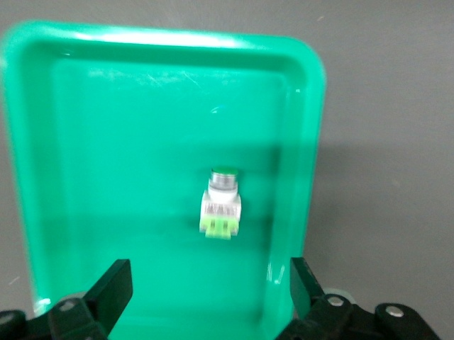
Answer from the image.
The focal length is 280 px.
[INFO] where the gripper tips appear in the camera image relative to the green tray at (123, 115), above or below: below
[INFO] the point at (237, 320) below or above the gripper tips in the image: below
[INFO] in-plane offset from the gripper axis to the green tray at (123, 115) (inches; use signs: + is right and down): [-3.5, -4.3]
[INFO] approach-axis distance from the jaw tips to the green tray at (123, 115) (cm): 10.3
